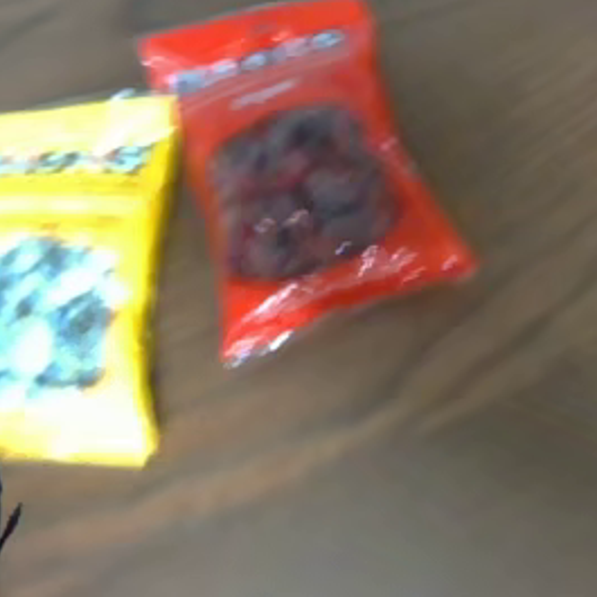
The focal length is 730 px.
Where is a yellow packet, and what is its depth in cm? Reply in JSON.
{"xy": [25, 375], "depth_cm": 30.1}
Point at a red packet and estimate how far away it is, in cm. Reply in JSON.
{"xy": [332, 230], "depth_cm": 31.4}
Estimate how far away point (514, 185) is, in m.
0.348
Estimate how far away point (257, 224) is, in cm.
31.8
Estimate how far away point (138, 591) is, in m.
0.291
